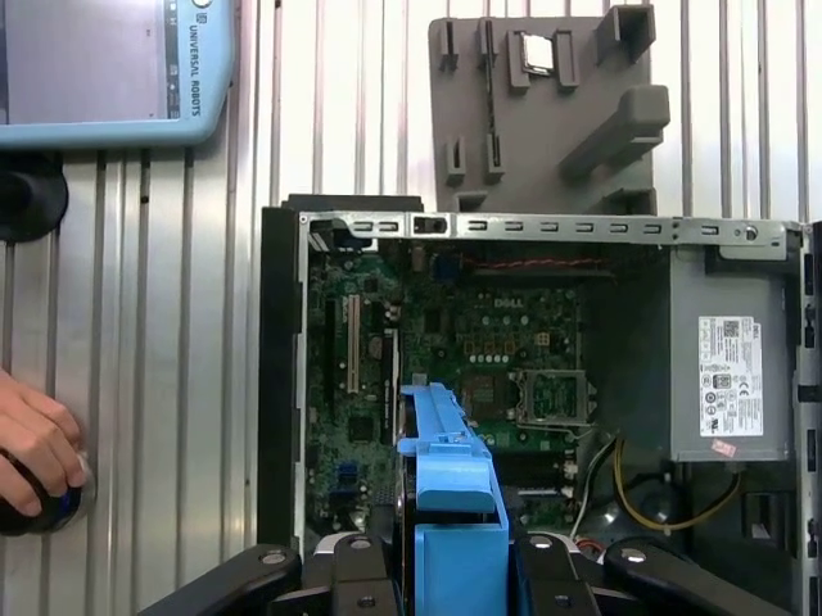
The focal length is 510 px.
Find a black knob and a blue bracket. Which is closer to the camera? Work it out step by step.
Black knob: pixel (32, 182), depth ≈ 45.6 cm
Blue bracket: pixel (460, 558), depth ≈ 11.6 cm
Depths: 11.6 < 45.6
Closer: blue bracket
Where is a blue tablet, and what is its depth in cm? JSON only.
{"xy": [100, 73], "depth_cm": 44.2}
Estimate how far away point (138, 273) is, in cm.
47.0
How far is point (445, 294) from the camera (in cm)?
46.2
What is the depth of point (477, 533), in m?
0.12
